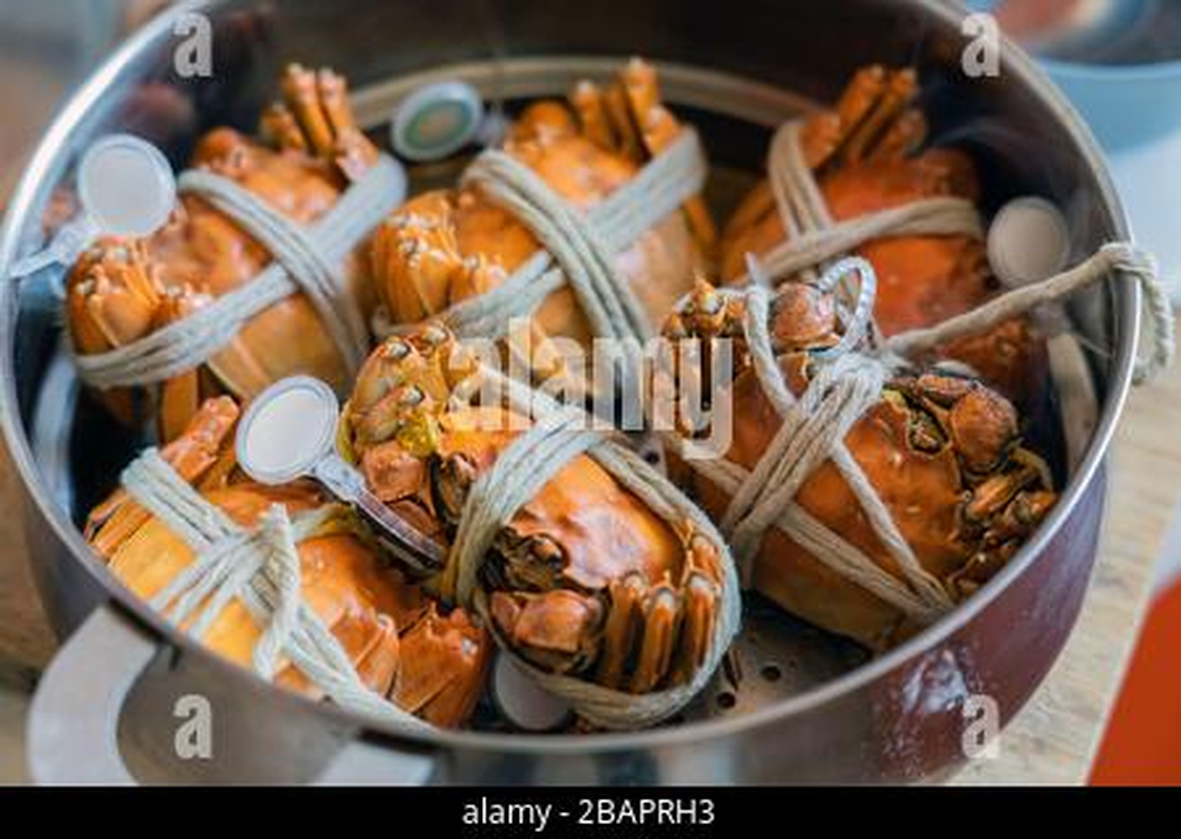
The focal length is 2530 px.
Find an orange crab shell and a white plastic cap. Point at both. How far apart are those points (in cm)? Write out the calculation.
Orange crab shell: at (329, 583), depth ≈ 53.8 cm
White plastic cap: at (287, 431), depth ≈ 54.5 cm
Offset in the image plane ≈ 3.4 cm
Depth offset = 54.5 - 53.8 = 0.7 cm
Straight-line distance = sqrt(offset in the image plane^2 + depth offset^2) = sqrt(3.4^2 + 0.7^2) = 3.5 cm
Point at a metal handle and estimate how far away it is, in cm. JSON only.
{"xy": [103, 696], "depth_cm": 48.8}
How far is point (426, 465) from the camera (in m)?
0.55
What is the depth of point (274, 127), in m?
0.64
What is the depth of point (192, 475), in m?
0.56
